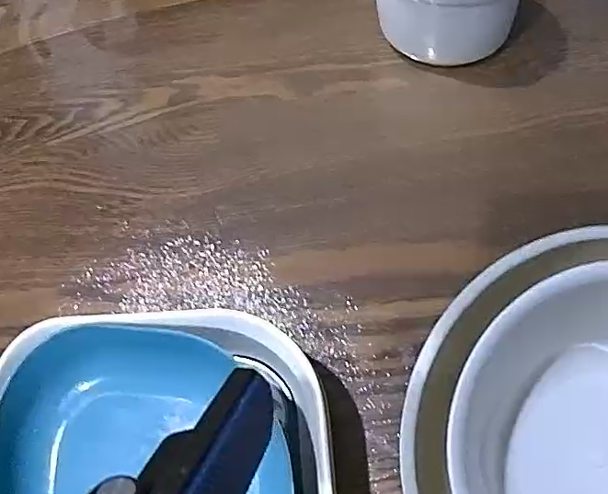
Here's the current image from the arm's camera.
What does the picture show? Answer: A wooden table holds a blue square dish nested in a white one, a white bowl on a rimmed plate and a white cup-like container, with shiny white grains scattered between them and a dark gripper-like part in front.
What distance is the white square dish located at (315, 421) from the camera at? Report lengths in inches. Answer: 7.5
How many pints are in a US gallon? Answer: There are eight pints in a US gallon.
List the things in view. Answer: Blue dish, white square dish, round bowl, plate, white container, scattered grains, dark gripper-like part, wooden table.
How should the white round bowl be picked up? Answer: Gently, by its rim.
